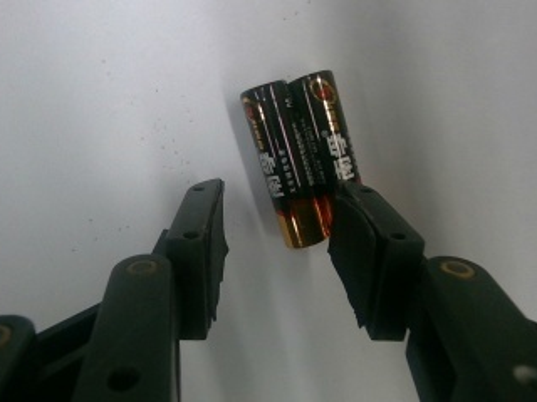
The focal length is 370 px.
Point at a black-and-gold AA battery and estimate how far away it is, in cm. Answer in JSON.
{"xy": [269, 103], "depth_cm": 10.3}
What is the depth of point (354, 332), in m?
0.130
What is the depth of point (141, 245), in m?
0.116
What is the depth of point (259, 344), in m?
0.125
